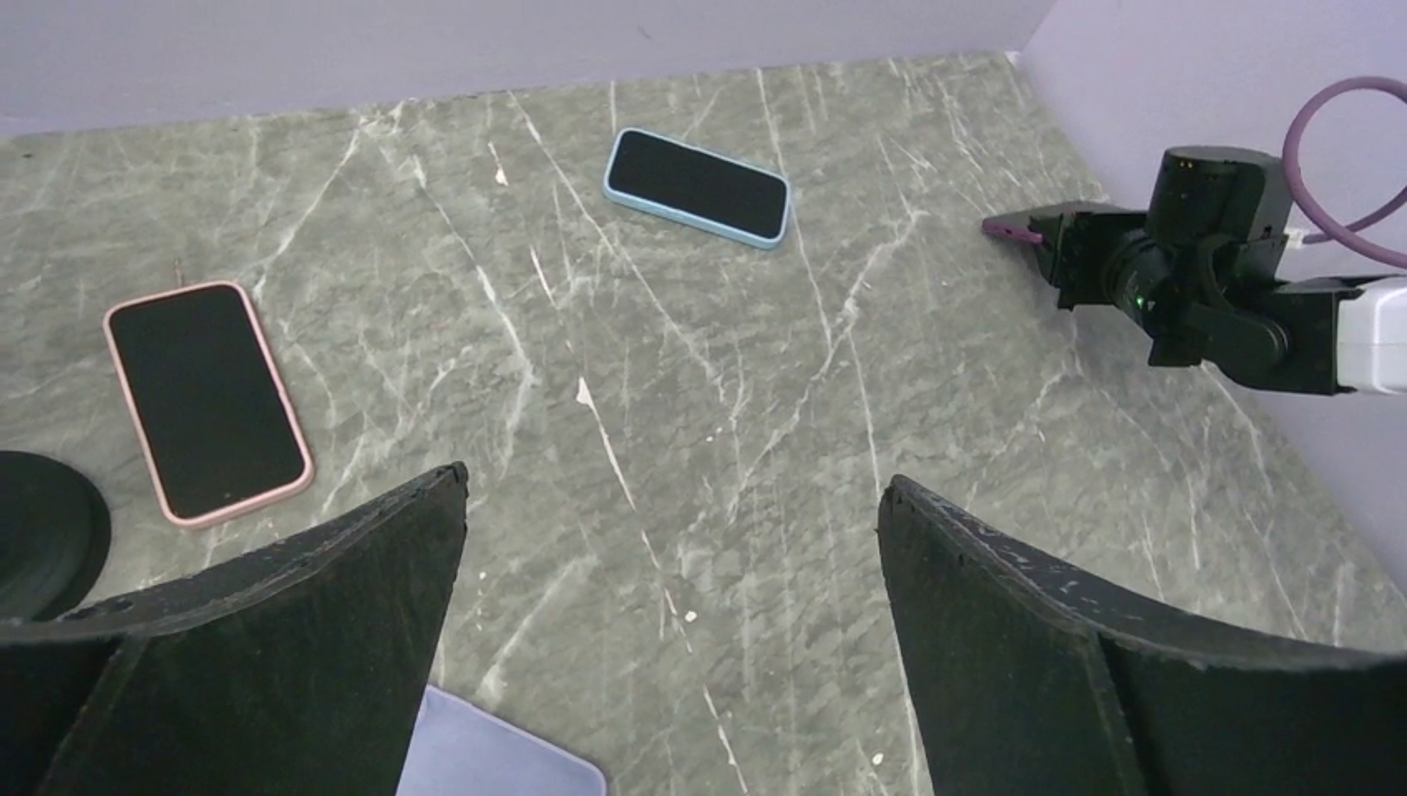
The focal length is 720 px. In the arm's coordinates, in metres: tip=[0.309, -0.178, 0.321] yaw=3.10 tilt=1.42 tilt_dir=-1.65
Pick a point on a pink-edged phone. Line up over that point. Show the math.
Pink-edged phone: at (206, 400)
Where the gripper would land: (549, 692)
Gap right in the picture ≈ -0.217 m
Gap up in the picture ≈ 0.145 m
Picture right, in the arm's axes = (cos(yaw), sin(yaw)) = (cos(3.10), sin(3.10)) = (-0.999, 0.042)
Picture up, in the arm's axes = (-sin(yaw), cos(yaw)) = (-0.042, -0.999)
Move = gap right × picture right + gap up × picture up = -0.217 × (-0.999, 0.042) + 0.145 × (-0.042, -0.999) = (0.211, -0.154) m
Target = tip + move = (0.309, -0.178) + (0.211, -0.154) = (0.520, -0.332) m
Distance to move = √(0.211² + (-0.154)²) = 0.261 m
Lined up before moving (within 0.02 m)? 0.261 ≥ 0.02, so no
